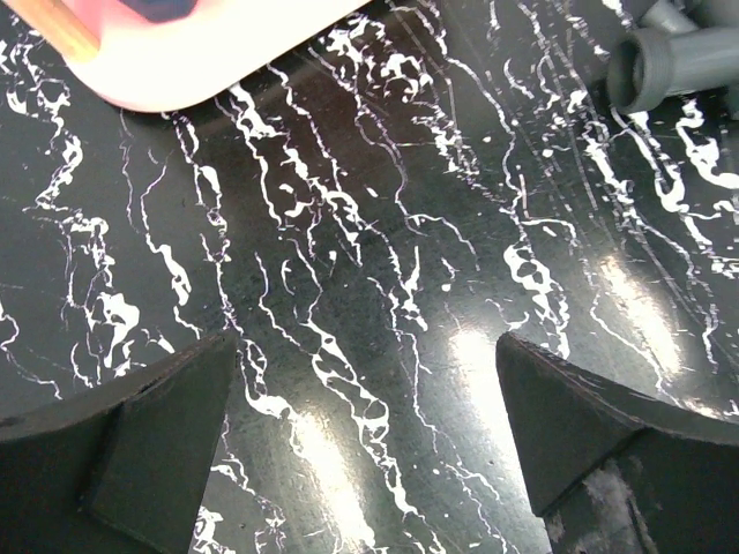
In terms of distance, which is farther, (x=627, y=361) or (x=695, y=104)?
(x=695, y=104)

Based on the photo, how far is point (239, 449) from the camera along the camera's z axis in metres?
0.327

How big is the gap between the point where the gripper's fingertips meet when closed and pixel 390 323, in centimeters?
19.0

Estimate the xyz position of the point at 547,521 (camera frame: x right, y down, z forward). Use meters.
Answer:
(0.043, 0.058, 0.108)

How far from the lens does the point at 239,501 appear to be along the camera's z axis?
1.052 ft

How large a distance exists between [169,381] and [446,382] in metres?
0.255

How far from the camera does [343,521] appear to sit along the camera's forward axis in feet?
1.032

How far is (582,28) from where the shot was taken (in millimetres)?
374

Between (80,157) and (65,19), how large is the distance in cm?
10.3

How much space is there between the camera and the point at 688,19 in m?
0.333

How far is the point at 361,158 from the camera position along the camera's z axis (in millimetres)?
363

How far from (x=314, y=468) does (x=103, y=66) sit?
0.355 metres

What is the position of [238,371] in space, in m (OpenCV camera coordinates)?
(-0.100, 0.068, 0.338)

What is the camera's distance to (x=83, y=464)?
70 millimetres

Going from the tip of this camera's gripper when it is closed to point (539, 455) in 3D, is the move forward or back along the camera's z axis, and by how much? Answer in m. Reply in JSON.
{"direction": "back", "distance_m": 0.036}

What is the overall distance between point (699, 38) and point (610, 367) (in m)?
0.242

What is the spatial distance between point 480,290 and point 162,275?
0.249 m

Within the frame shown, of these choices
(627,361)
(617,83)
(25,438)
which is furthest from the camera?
(617,83)

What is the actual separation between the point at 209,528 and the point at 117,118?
13.33 inches

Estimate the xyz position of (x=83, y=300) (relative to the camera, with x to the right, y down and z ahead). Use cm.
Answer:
(-22.8, 1.5, 35.4)

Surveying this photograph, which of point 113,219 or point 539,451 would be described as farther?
point 113,219

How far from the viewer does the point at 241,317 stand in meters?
0.345

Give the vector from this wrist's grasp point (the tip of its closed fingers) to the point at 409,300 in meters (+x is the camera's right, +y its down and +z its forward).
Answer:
(0.031, -0.005, 0.191)

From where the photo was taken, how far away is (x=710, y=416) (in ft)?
1.030

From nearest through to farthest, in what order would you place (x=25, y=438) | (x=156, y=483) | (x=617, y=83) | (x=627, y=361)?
(x=25, y=438), (x=156, y=483), (x=627, y=361), (x=617, y=83)

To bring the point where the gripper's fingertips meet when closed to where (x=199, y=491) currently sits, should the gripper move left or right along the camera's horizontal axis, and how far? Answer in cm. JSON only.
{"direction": "left", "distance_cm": 4.4}
